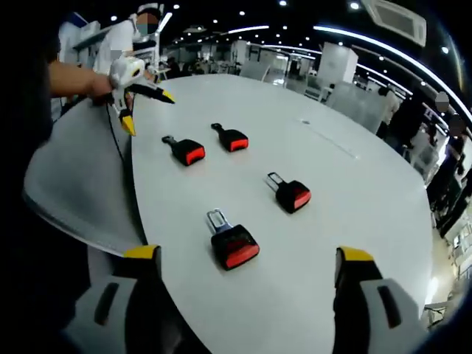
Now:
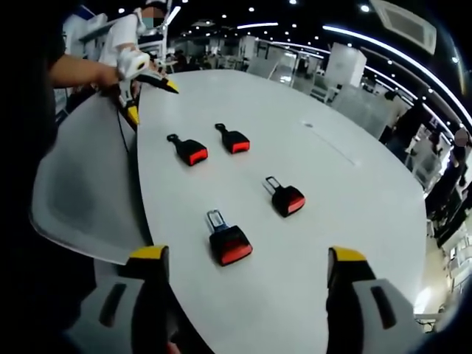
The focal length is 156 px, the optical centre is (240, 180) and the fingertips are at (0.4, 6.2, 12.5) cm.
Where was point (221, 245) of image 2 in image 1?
[224, 247]
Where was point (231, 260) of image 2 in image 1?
[236, 263]
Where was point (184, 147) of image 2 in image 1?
[179, 148]
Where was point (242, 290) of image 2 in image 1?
[251, 295]
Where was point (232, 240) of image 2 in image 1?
[237, 241]
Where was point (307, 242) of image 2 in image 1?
[315, 238]
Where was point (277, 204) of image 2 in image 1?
[282, 200]
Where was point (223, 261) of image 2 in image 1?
[227, 264]
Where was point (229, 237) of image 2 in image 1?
[233, 237]
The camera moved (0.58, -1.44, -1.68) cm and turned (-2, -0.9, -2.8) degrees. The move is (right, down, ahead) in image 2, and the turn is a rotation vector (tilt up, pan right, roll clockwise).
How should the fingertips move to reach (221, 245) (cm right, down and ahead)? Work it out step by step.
In image 1: (224, 247)
Lens distortion: small
Corrected for the turn = (224, 247) rotated by (2, 0.9, 2.8) degrees = (224, 240)
Disparity in y = 240 - 245 = -5 px, too small to triangulate
Estimated depth ~ 19.2 cm
Right of the camera ~ -2.5 cm
Down from the camera ~ 8.6 cm
From the fingertips = (right, down, depth) - fingertips = (-2.5, 8.6, 19.2) - (0.4, 6.2, 12.5) = (-2.9, 2.4, 6.7) cm
Between the fingers? no
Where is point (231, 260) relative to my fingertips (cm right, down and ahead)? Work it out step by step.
In image 1: (236, 263)
Lens distortion: small
Corrected for the turn = (236, 263) rotated by (2, 0.9, 2.8) degrees = (235, 256)
Disparity in x = 235 - 231 = 4 px, too small to triangulate
Estimated depth ~ 18.9 cm
Right of the camera ~ -1.3 cm
Down from the camera ~ 10.7 cm
From the fingertips = (right, down, depth) - fingertips = (-1.3, 10.7, 18.9) - (0.4, 6.2, 12.5) = (-1.7, 4.5, 6.4) cm
Between the fingers? no
